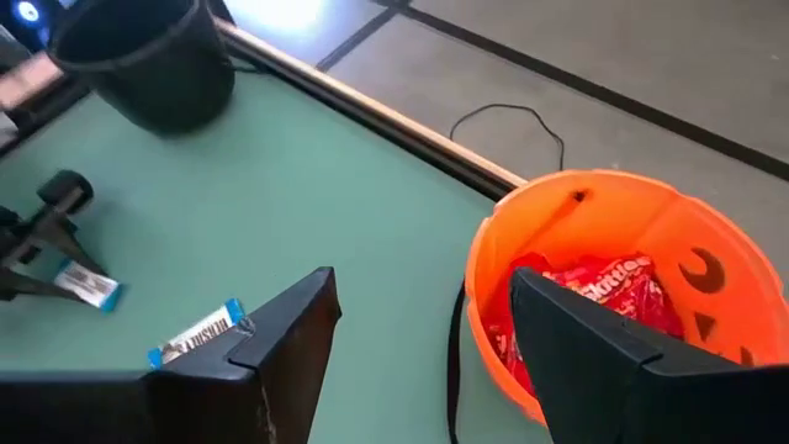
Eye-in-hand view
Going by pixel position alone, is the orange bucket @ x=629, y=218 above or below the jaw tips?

above

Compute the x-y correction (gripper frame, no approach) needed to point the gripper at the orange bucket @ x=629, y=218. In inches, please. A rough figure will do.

right: 7 and down: 2

